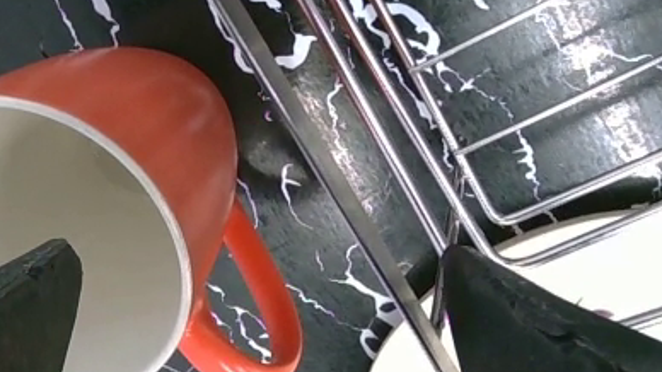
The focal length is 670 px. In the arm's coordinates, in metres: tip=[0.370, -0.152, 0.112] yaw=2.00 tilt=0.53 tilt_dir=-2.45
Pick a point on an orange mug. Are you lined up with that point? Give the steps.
Orange mug: at (91, 185)
Where the gripper would land: (306, 134)
Offset right in the image: about -0.076 m
Offset up in the image: about -0.019 m
Image right, in the arm's axes = (cos(yaw), sin(yaw)) = (cos(2.00), sin(2.00)) = (-0.416, 0.909)
Image up, in the arm's axes = (-sin(yaw), cos(yaw)) = (-0.909, -0.416)
Move = offset right * image right + offset up * image up = -0.076 * (-0.416, 0.909) + (-0.019) * (-0.909, -0.416) = (0.049, -0.061) m
Goal = tip + move = (0.370, -0.152) + (0.049, -0.061) = (0.419, -0.213) m
Distance to move = sqrt(0.049^2 + (-0.061)^2) = 0.078 m
Lined up (within 0.02 m)? 0.078 >= 0.02, so no
